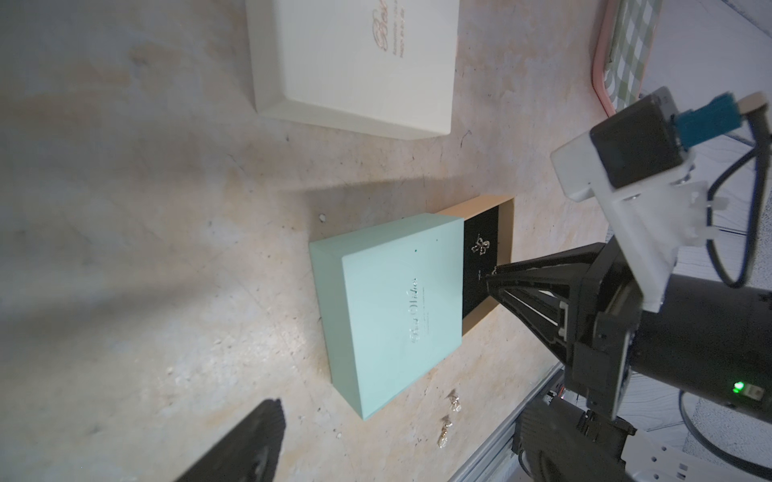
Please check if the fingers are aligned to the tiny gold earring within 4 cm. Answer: nope
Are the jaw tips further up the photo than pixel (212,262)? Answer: Nope.
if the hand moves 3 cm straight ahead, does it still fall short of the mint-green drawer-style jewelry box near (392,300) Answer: yep
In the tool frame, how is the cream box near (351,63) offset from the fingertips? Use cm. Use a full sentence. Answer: The fingertips will meet the cream box near (351,63) after a gripper-frame move of 1.7 cm left, 10.3 cm up and 6.5 cm forward.
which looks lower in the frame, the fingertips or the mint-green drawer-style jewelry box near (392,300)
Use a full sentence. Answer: The fingertips are lower in the frame.
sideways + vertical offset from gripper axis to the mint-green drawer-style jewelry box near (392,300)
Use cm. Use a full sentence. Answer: The gripper is lined up with the mint-green drawer-style jewelry box near (392,300) once it moves 0.1 cm left and 0.2 cm up.
